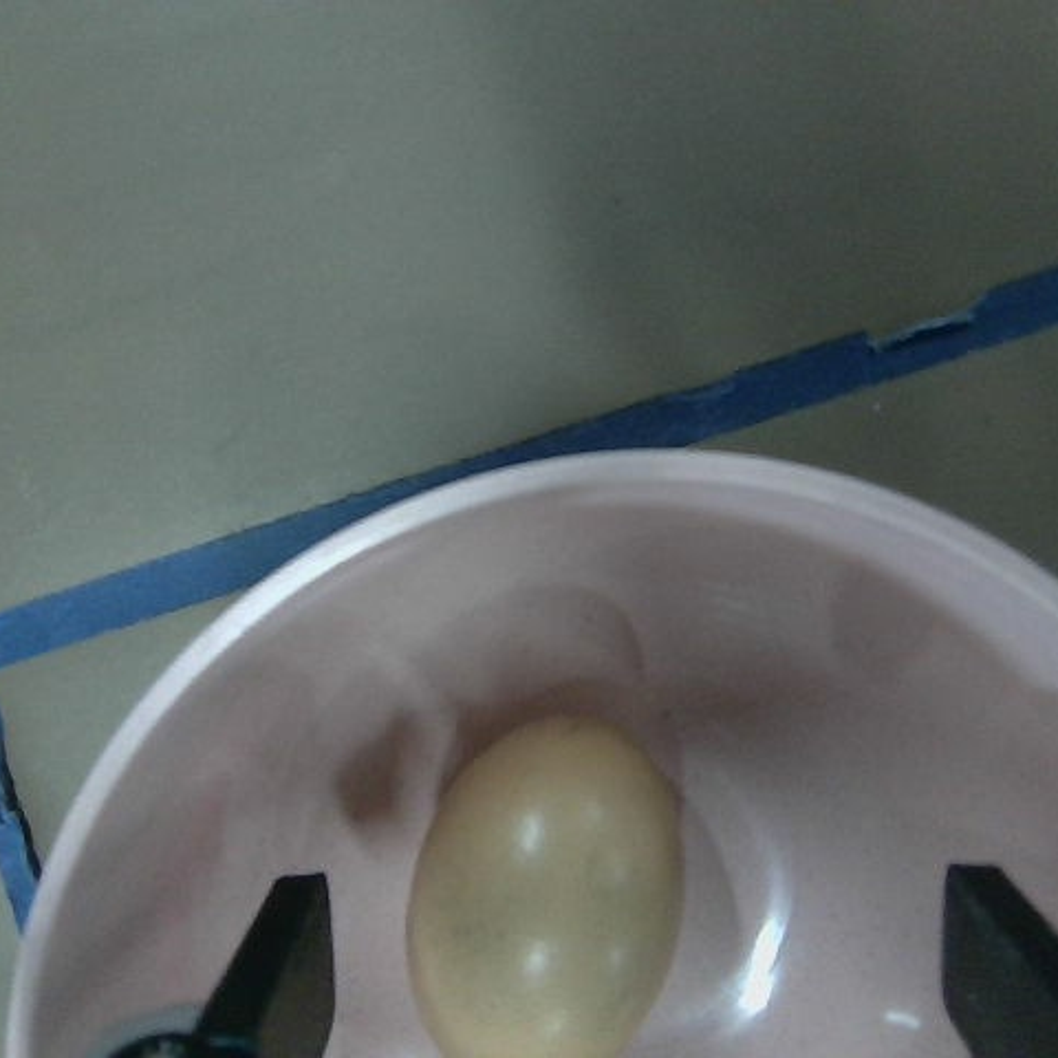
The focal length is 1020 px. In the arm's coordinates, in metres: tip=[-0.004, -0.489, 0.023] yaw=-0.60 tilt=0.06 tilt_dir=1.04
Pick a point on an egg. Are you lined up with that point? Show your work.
Egg: at (547, 882)
Going straight down, the gripper lands at: (629, 898)
Gap right in the picture ≈ -0.013 m
Gap up in the picture ≈ 0.005 m
Picture right, in the arm's axes = (cos(yaw), sin(yaw)) = (cos(-0.60), sin(-0.60)) = (0.825, -0.565)
Picture up, in the arm's axes = (-sin(yaw), cos(yaw)) = (0.565, 0.825)
Move = gap right × picture right + gap up × picture up = -0.013 × (0.825, -0.565) + 0.005 × (0.565, 0.825) = (-0.008, 0.011) m
Goal = tip + move = (-0.004, -0.489) + (-0.008, 0.011) = (-0.012, -0.478) m
Distance to move = √((-0.008)² + 0.011²) = 0.014 m
Lined up (within 0.02 m)? 0.014 < 0.02, so yes
